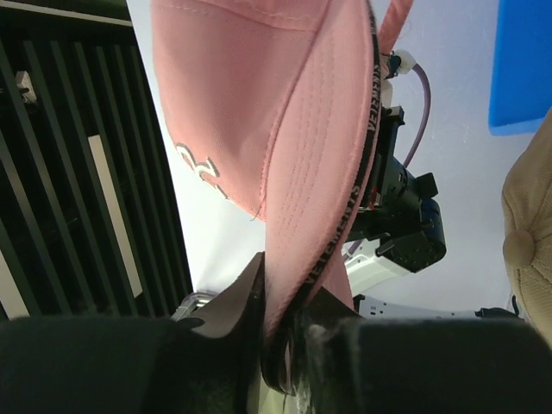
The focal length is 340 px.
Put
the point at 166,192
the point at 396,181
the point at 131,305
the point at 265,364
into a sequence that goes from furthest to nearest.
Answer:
the point at 166,192 → the point at 131,305 → the point at 396,181 → the point at 265,364

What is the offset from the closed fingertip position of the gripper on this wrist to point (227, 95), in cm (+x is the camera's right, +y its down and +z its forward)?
(-2.3, -7.3, 0.8)

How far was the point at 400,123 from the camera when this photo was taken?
0.298 m

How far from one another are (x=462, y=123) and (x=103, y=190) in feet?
7.044

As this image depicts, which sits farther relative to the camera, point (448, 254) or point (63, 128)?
point (63, 128)

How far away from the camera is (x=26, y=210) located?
5.700 ft

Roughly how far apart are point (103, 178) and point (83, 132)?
0.311 metres

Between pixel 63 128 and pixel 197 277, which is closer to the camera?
pixel 197 277

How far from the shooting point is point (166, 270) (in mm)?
2816

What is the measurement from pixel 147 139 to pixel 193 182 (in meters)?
1.802

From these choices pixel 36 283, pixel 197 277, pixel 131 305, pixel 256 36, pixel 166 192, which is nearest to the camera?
pixel 256 36

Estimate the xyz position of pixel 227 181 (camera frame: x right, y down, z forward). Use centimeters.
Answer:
(-2.7, -1.5, 17.4)

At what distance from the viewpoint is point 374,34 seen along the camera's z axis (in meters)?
0.100

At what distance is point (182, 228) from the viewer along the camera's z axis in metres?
1.083

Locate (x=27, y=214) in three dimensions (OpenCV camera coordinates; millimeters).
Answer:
(-1316, 17, 1744)

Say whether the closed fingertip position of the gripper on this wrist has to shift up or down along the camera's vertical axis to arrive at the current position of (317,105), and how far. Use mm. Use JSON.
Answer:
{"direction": "up", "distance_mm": 54}

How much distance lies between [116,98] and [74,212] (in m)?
0.824

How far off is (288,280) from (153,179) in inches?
107.87

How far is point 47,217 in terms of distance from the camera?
1.887 meters

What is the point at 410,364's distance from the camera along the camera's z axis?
3.1 centimetres

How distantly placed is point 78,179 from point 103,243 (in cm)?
45.2

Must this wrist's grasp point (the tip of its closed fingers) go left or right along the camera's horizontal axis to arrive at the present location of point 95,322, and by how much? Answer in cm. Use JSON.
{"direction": "left", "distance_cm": 1.8}

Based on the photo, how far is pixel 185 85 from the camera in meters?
0.165

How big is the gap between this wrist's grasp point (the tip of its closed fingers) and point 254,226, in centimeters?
84.1

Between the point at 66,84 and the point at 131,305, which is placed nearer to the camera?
the point at 66,84

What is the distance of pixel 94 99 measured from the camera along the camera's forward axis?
6.859 ft

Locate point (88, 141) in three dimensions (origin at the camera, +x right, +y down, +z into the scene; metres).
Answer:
(-1.188, -0.431, 2.086)
